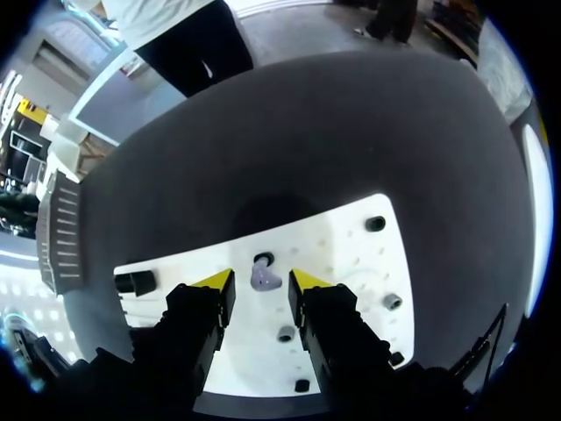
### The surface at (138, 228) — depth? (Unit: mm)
The surface at (138, 228) lies at roughly 168 millimetres from the camera.

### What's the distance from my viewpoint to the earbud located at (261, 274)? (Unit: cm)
The earbud located at (261, 274) sits 9.7 centimetres from the camera.

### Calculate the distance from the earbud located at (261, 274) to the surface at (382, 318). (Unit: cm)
The 3D distance between the earbud located at (261, 274) and the surface at (382, 318) comes to 9.8 centimetres.

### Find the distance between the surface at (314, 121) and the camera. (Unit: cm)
The estimated depth of the surface at (314, 121) from the camera is 14.5 centimetres.

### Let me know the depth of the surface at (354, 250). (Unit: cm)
The surface at (354, 250) is at a depth of 11.4 centimetres.

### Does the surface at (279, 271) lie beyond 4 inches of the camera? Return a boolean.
true

